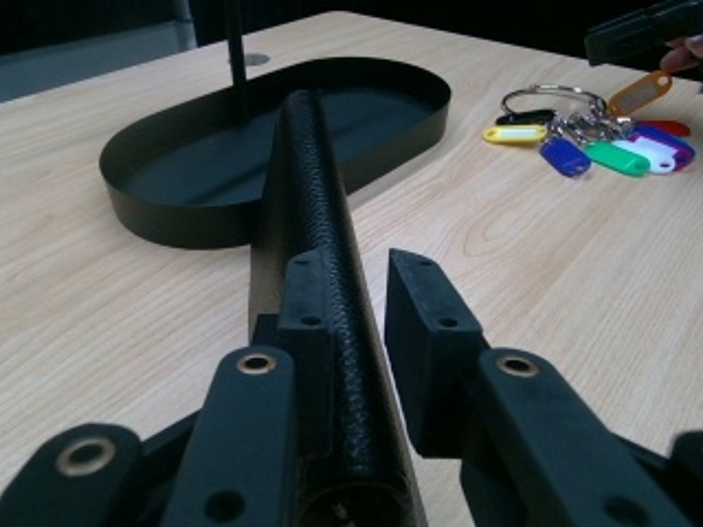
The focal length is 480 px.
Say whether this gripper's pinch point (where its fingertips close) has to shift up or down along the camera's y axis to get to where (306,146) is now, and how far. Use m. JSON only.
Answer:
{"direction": "up", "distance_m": 0.059}

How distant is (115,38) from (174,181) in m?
1.617

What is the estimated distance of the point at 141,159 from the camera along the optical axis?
0.349m

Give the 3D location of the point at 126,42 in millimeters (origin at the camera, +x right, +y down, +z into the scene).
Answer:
(-791, -776, 1608)

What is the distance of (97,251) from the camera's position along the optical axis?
0.902 feet

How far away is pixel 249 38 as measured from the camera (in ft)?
2.034

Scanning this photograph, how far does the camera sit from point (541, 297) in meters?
0.259

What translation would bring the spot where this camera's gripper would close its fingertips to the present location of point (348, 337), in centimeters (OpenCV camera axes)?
(-0.1, 0.9, -0.4)

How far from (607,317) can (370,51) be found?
447mm

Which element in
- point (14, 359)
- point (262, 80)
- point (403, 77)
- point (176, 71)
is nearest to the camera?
point (14, 359)

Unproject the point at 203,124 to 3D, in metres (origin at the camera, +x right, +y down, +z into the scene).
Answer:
(-0.123, -0.116, 0.386)

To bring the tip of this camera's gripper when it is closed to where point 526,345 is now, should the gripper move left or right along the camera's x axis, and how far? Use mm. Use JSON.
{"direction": "right", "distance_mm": 82}

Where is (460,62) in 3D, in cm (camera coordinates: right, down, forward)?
(12.2, -22.8, 55.2)

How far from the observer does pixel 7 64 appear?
1.420 m

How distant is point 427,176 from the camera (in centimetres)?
35.3

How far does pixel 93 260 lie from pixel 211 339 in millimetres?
101

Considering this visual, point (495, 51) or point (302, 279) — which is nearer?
point (302, 279)

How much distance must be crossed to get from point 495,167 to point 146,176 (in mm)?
260

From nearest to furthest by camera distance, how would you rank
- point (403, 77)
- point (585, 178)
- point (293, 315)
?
1. point (293, 315)
2. point (585, 178)
3. point (403, 77)

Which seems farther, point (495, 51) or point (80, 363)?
point (495, 51)

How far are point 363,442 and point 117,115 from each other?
0.439 metres

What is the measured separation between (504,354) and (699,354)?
0.212m

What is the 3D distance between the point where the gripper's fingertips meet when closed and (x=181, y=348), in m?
0.140

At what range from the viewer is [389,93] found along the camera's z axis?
46.2 centimetres

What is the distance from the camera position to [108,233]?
0.289 m

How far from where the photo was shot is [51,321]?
0.759 ft

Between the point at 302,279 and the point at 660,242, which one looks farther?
the point at 660,242
